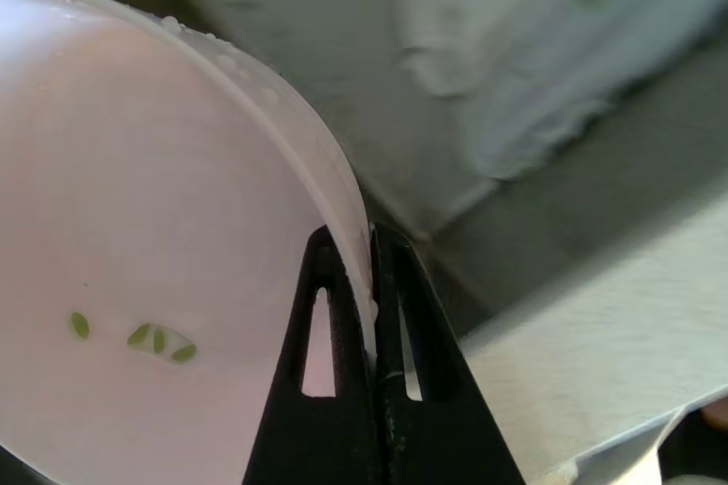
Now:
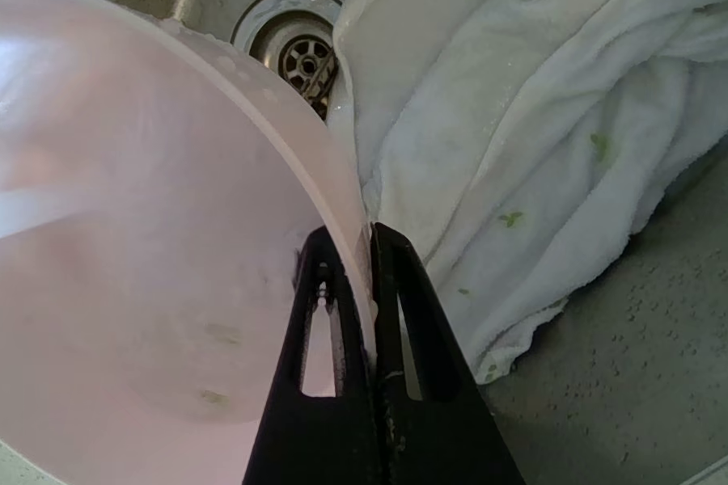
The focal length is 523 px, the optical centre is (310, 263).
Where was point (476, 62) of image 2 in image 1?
out of view
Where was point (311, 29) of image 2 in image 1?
out of view
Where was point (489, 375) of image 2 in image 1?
[520, 166]
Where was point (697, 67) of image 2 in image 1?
out of view
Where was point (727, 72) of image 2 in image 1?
out of view
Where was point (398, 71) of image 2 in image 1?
out of view
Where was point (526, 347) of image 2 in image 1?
[566, 135]
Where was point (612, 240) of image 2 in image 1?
[680, 31]
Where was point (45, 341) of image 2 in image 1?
out of view
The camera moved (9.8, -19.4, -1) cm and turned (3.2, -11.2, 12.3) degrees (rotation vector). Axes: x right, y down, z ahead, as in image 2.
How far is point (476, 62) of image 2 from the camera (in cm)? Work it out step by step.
Same point in image 1: out of view, so can't triangulate
Depth ~ 33.1 cm
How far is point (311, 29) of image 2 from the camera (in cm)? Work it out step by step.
Same point in image 1: out of view, so can't triangulate
Depth ~ 40.4 cm
